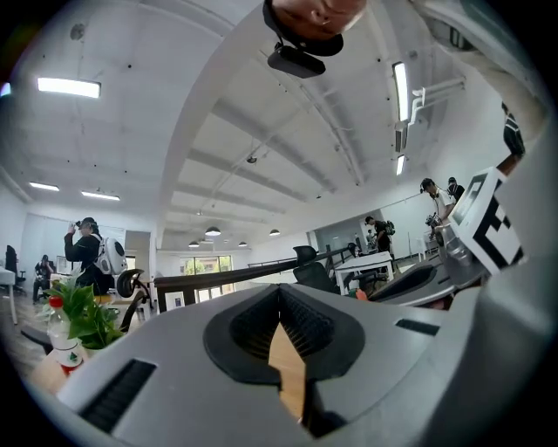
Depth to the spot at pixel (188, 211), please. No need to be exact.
4.6 meters.

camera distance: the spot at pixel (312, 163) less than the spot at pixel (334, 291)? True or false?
False.

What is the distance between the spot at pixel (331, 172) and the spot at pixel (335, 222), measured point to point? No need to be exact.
2.1 meters.

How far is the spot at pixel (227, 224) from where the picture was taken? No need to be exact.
6.4 meters.

